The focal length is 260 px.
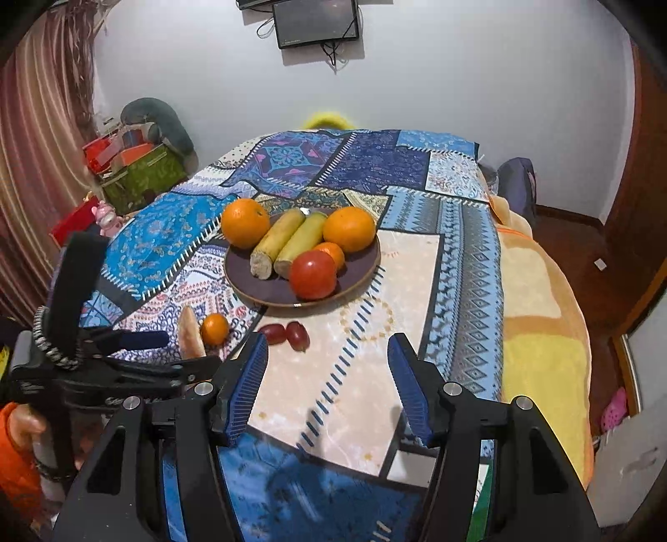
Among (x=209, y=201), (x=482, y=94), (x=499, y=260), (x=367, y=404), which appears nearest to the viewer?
(x=367, y=404)

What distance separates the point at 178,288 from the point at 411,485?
0.35 m

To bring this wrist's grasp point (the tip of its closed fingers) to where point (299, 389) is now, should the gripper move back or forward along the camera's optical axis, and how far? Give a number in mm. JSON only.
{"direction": "forward", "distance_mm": 78}

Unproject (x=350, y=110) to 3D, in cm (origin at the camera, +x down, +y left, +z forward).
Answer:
(-85.9, -12.6, 113.5)

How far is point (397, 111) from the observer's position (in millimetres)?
1089

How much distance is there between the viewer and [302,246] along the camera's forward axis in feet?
0.95

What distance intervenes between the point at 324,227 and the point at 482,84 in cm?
131.3

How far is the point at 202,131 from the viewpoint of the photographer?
130.1 centimetres

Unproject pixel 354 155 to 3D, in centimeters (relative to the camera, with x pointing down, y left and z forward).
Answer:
(-27.4, -6.5, 54.0)

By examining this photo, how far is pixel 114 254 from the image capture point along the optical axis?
34.9 centimetres

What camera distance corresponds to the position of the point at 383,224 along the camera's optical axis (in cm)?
37.1

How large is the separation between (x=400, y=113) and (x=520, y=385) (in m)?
1.33

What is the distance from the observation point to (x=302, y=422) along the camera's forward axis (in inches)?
7.27

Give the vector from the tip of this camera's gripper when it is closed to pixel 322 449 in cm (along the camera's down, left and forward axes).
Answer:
(9.8, 0.4, 3.9)

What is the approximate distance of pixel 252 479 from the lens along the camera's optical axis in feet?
0.48

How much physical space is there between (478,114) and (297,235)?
1324mm

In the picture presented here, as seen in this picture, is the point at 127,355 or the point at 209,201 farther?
the point at 209,201

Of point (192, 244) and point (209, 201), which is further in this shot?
point (209, 201)

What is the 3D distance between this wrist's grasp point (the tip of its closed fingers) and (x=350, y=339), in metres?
0.12

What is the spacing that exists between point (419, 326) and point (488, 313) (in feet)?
0.27

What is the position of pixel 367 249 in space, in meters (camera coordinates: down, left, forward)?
(-0.032, -0.050, 0.314)

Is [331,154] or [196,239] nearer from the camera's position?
[196,239]

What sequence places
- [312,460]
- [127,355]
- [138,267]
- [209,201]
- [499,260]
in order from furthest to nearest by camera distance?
1. [209,201]
2. [138,267]
3. [499,260]
4. [127,355]
5. [312,460]

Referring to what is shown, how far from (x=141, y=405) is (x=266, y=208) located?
40.8 cm

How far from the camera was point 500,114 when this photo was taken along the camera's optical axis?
92.3cm

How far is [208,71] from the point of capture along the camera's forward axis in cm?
100.8

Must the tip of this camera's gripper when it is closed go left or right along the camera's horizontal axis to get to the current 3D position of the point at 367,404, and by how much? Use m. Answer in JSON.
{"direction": "right", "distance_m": 0.033}
